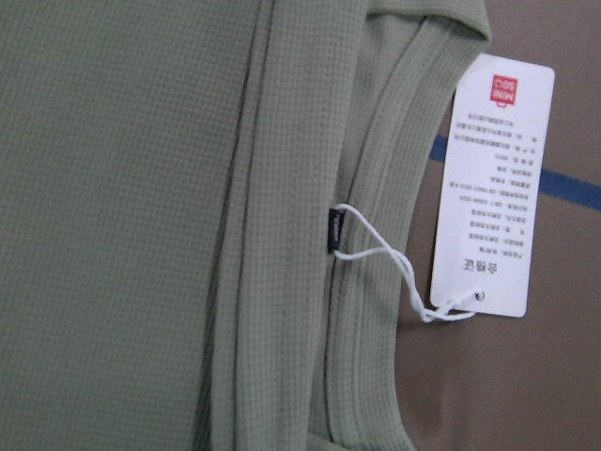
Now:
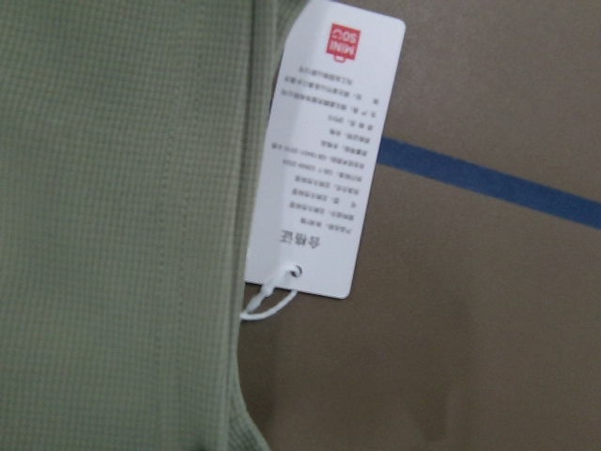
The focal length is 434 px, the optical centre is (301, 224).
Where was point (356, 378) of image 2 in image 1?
[535, 390]
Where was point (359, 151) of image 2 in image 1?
[523, 184]
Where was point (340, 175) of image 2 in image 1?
[509, 206]
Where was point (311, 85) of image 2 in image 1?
[479, 129]
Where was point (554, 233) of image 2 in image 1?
out of view
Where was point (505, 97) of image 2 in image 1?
out of view
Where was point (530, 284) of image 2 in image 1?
out of view
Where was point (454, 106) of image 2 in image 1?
[599, 140]
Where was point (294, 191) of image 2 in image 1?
[471, 223]
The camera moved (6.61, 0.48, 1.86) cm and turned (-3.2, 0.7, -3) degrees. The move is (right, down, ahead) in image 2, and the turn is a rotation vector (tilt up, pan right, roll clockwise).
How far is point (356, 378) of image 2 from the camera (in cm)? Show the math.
Match in image 1: (535, 390)
Lens distortion: small
Without the rotation = (535, 390) rotated by (3.2, -0.7, 3) degrees = (515, 373)
Shift in x = 515 - 356 = 159 px
Pixels from centre = 515 - 301 = 214 px
Depth = (focal length * move right - pixels from centre * move ahead) / shift = (434 * 6.61 - 214 * 1.86) / 159 = (2868.74 - 398.04) / 159 = 2470.7 / 159 = 15.5 cm
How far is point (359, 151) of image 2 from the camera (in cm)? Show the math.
Match in image 1: (523, 184)
Lens distortion: small
Without the rotation = (523, 184) rotated by (3.2, -0.7, 3) degrees = (520, 171)
Shift in x = 520 - 359 = 161 px
Pixels from centre = 520 - 301 = 219 px
Depth = (focal length * move right - pixels from centre * move ahead) / shift = (434 * 6.61 - 219 * 1.86) / 161 = (2868.74 - 407.34) / 161 = 2461.4 / 161 = 15.3 cm
